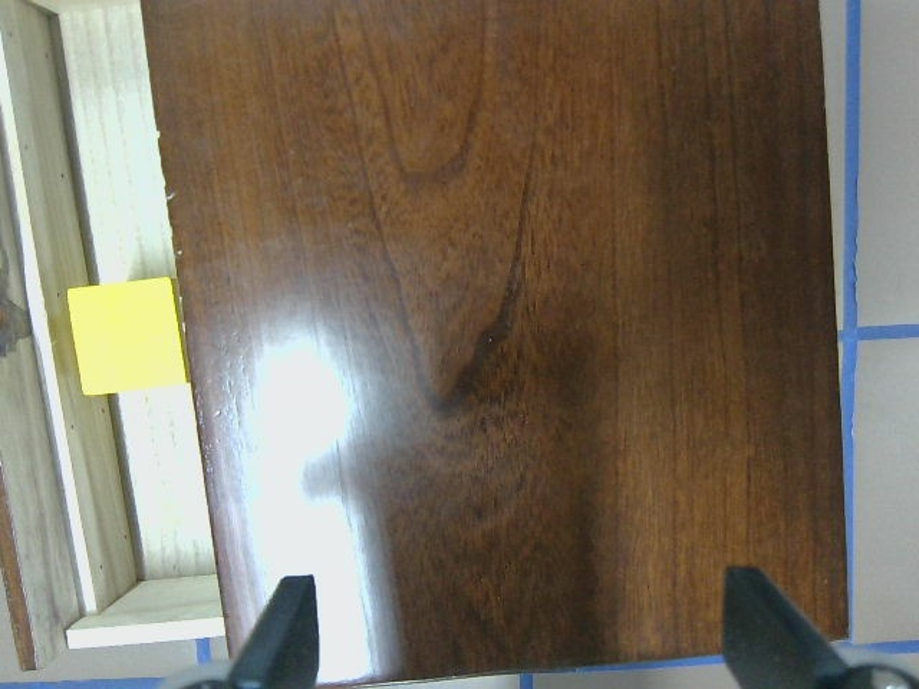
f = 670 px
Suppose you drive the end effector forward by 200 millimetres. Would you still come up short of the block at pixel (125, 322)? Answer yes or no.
No.
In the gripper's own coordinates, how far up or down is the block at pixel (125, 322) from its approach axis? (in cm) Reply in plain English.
The up/down move of the end effector in its own frame that lines it up with the block at pixel (125, 322) is 5.2 centimetres up.
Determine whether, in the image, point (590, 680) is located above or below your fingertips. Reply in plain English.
Point (590, 680) appears below the fingertips in the image.
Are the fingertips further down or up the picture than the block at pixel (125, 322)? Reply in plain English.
In the picture, the fingertips appear further down.
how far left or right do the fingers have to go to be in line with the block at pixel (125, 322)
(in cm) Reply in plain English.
Measured sideways from the fingers, the position of the block at pixel (125, 322) is 16.9 centimetres left.
